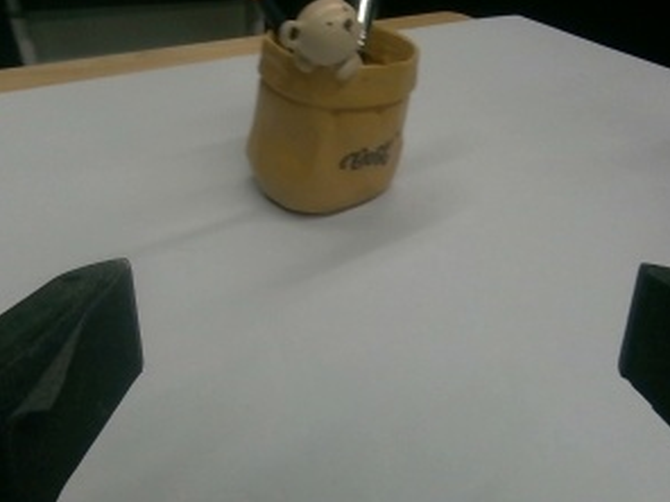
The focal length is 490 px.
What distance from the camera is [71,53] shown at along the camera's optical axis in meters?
1.50

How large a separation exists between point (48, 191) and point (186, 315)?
4.65 inches

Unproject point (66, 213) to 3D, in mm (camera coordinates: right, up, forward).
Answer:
(-131, 18, 238)

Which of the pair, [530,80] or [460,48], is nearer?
[530,80]

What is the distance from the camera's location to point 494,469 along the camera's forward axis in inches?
6.29

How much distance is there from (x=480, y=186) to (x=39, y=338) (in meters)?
0.27

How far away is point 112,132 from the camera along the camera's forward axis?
30.3 centimetres

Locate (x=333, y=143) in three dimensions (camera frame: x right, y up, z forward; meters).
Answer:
(-0.001, 0.050, 0.229)

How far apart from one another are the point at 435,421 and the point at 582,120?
31.7cm

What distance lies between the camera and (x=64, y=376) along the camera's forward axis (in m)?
0.07

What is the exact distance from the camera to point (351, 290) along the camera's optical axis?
21.7 centimetres

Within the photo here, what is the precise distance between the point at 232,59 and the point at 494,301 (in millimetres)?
309

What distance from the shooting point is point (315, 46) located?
7.71 inches

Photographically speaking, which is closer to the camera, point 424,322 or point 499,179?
point 424,322

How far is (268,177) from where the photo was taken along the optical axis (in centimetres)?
24.8

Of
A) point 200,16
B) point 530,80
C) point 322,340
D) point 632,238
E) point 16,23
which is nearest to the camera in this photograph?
point 322,340

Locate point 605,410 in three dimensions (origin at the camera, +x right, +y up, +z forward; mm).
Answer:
(101, -59, 182)

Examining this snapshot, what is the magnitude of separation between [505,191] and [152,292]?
0.21 metres

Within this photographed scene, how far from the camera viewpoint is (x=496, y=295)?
0.737ft

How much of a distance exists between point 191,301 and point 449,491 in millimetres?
120

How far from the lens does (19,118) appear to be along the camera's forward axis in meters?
0.30

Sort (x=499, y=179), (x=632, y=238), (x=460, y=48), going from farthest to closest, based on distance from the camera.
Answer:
1. (x=460, y=48)
2. (x=499, y=179)
3. (x=632, y=238)

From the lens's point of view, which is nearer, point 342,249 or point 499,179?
point 342,249
